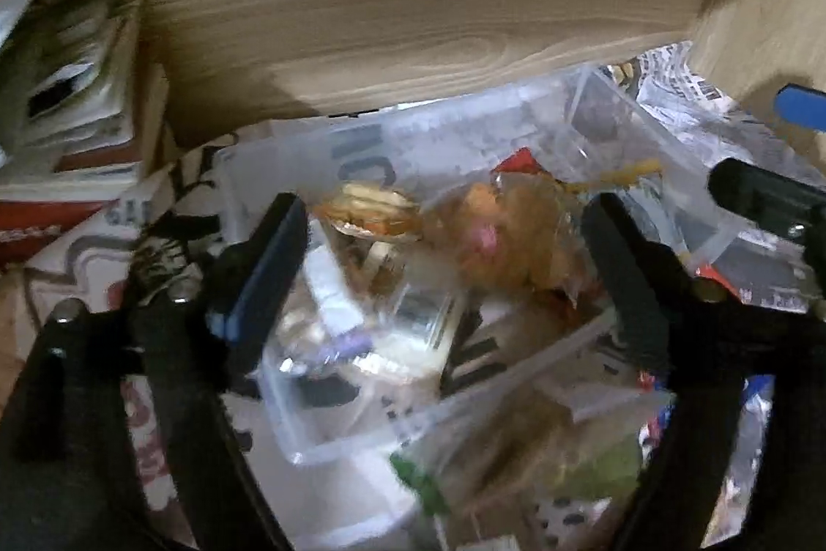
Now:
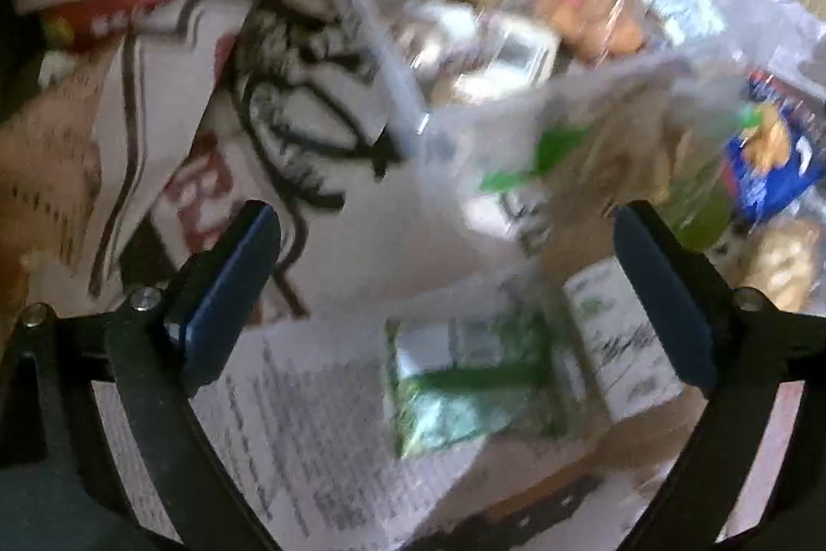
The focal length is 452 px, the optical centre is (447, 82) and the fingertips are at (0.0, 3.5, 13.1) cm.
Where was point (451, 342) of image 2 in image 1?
out of view
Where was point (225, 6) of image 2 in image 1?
[108, 252]
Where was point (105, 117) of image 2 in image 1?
[24, 342]
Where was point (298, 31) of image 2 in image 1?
[196, 239]
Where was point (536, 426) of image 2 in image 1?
out of view
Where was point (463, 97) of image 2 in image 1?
[356, 378]
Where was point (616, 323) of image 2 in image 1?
out of view
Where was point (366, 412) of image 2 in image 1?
out of view
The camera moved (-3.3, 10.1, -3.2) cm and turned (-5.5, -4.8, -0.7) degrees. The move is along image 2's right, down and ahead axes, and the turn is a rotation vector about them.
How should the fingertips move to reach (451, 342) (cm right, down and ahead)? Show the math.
In image 1: out of view, so can't triangulate
Depth by eye ~ 14.1 cm
Right of the camera ~ 0.2 cm
Down from the camera ~ 9.2 cm
From the fingertips = (right, down, depth) - fingertips = (0.2, 9.2, 14.1) - (0.0, 3.5, 13.1) = (0.2, 5.7, 1.0) cm
Between the fingers? no
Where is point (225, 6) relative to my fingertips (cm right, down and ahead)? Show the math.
In image 1: (108, 252)
Lens distortion: too large to triangulate
Depth by eye ~ 20.4 cm
Right of the camera ~ -11.1 cm
Down from the camera ~ -3.8 cm
From the fingertips = (right, down, depth) - fingertips = (-11.1, -3.8, 20.4) - (0.0, 3.5, 13.1) = (-11.1, -7.3, 7.3) cm
Between the fingers? no
